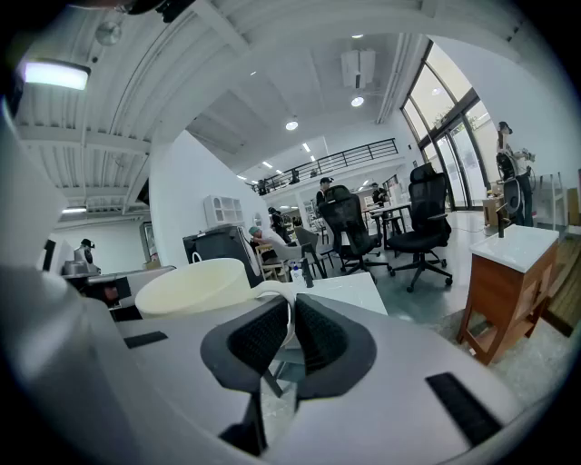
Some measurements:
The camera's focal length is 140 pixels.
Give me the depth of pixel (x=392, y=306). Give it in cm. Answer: 88.6
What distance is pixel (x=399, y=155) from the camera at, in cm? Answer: 424.4
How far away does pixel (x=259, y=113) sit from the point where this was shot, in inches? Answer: 178.5
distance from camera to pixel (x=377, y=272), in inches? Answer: 59.7
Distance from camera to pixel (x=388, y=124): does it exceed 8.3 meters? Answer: No.
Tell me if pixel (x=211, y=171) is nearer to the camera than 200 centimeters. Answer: No.
